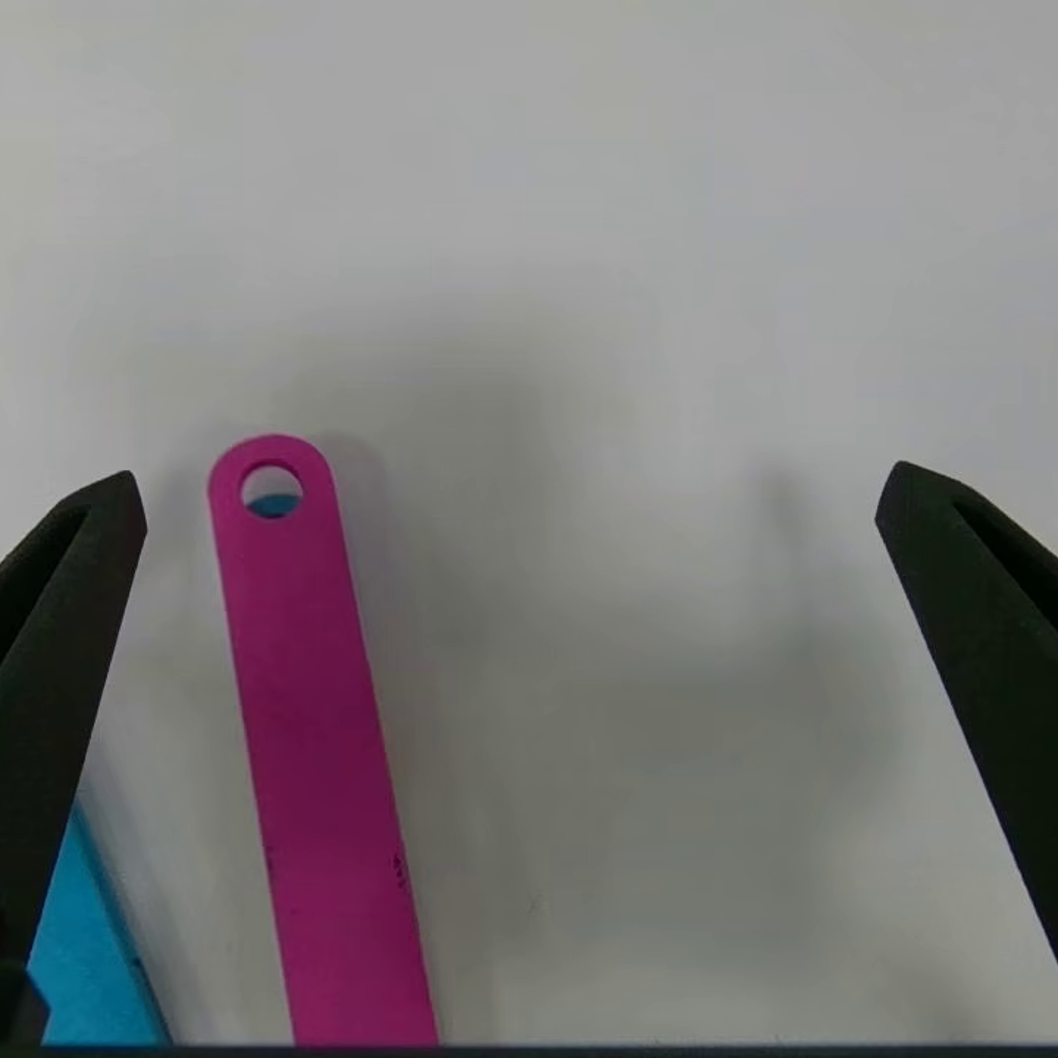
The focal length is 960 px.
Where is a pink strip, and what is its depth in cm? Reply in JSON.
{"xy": [304, 681], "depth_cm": 14.4}
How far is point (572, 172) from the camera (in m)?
0.186
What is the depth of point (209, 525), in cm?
16.0
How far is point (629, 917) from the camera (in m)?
0.152
